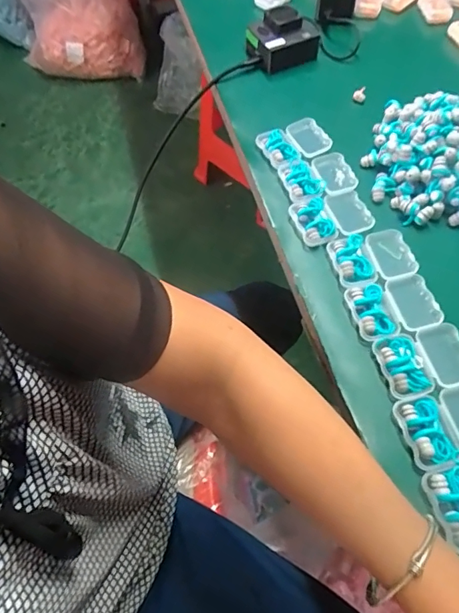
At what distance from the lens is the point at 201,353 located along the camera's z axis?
0.280 m

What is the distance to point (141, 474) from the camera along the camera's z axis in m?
0.404

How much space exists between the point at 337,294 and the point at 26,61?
213.0 cm

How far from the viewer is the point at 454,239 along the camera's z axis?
1.558 ft

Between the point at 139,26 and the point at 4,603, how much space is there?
227.9 centimetres

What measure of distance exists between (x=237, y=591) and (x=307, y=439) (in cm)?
31.1

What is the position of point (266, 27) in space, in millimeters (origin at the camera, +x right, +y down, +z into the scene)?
(50, -374, 616)

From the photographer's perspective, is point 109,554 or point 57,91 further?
point 57,91

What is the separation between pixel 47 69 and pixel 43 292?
2.068m

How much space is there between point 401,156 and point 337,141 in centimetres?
9.7

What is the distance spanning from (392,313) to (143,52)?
79.96 inches

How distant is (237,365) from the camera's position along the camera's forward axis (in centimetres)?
28.4

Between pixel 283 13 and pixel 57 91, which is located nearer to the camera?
pixel 283 13

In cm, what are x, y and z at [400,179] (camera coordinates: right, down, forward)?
(18.1, -13.5, 48.7)

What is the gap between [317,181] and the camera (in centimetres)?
49.4

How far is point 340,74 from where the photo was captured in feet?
2.025

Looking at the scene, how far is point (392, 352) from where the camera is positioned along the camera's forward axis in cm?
39.0

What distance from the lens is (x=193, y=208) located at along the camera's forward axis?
1556mm

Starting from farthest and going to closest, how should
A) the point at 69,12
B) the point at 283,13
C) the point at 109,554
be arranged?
the point at 69,12 → the point at 283,13 → the point at 109,554

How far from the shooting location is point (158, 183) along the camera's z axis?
158.1 centimetres

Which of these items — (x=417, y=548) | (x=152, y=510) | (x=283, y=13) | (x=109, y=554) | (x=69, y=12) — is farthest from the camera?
(x=69, y=12)

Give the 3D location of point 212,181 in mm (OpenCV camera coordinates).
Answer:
(-57, -414, 1528)

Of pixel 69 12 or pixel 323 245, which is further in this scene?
pixel 69 12
